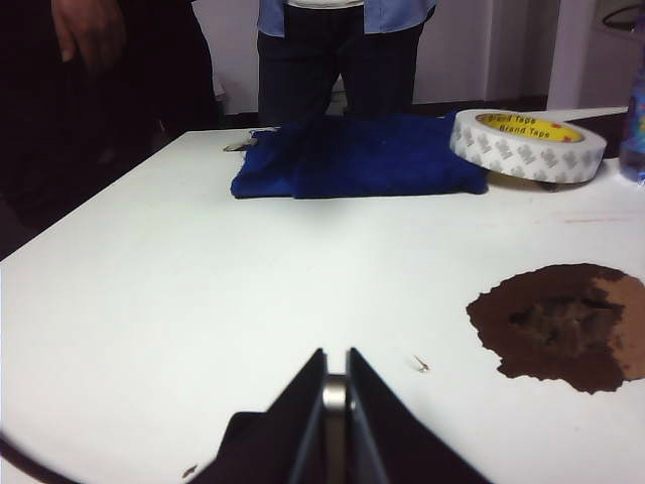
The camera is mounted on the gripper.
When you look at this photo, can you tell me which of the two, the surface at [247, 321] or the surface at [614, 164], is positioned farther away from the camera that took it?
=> the surface at [614, 164]
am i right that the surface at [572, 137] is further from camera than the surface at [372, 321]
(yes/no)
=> yes
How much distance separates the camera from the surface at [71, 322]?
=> 9.7 in
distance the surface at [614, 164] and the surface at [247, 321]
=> 12.4 in
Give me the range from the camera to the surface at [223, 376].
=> 7.8 in
